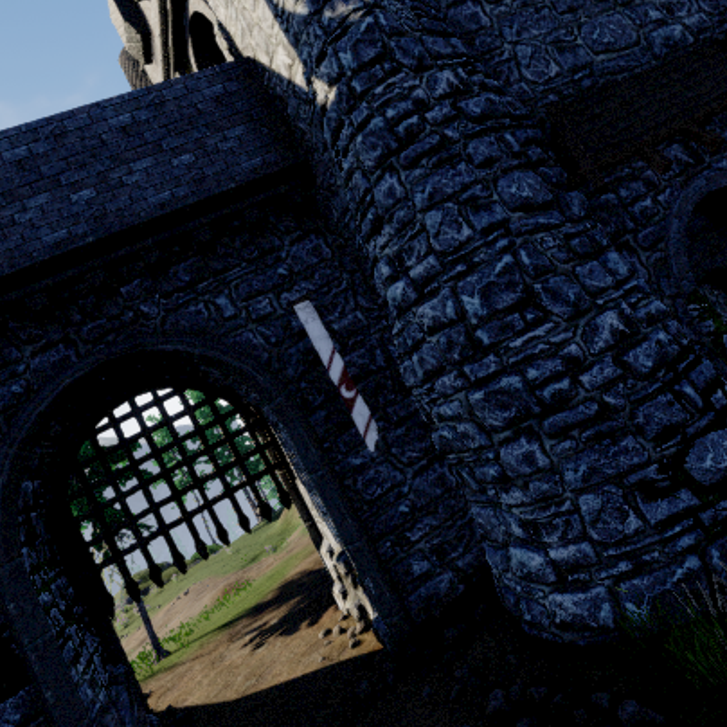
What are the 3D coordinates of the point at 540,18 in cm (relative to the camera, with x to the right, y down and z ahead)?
(311, -607, 960)

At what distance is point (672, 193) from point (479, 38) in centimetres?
417

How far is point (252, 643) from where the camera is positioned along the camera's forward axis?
15.3 metres

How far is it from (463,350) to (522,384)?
35.2 inches

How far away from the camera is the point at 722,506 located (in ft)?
24.0

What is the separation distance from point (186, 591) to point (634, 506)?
34200 millimetres

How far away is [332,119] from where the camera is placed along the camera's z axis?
8938 millimetres

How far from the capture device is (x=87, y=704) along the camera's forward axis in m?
10.1

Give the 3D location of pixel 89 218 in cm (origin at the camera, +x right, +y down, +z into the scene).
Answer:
(-481, -255, 961)

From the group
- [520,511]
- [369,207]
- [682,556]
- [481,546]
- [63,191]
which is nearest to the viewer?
[682,556]

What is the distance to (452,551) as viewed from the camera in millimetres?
11074

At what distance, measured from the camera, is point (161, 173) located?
1009 centimetres

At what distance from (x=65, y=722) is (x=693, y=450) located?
9373 millimetres

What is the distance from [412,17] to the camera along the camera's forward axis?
8.34 m

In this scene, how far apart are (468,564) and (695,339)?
5.50 meters

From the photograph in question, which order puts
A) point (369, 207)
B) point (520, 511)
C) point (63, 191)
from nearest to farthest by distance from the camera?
1. point (520, 511)
2. point (369, 207)
3. point (63, 191)

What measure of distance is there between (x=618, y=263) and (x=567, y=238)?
2.57 ft

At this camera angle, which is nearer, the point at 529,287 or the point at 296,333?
the point at 529,287

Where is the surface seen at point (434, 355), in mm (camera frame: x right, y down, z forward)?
(1002, -160, 8346)

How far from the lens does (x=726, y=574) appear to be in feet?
23.6

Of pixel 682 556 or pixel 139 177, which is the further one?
pixel 139 177

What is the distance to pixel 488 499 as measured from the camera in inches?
364

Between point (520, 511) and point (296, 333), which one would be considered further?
point (296, 333)
